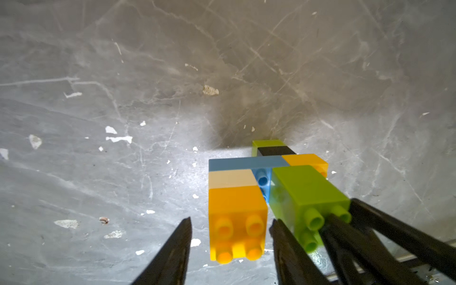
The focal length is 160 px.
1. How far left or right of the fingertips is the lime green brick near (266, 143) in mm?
Right: 40 mm.
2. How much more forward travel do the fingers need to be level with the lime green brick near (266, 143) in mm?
86 mm.
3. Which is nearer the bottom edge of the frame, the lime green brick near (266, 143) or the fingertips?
The fingertips.
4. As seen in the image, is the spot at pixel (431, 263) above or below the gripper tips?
Below.
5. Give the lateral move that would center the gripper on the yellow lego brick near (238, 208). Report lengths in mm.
Right: 5 mm.
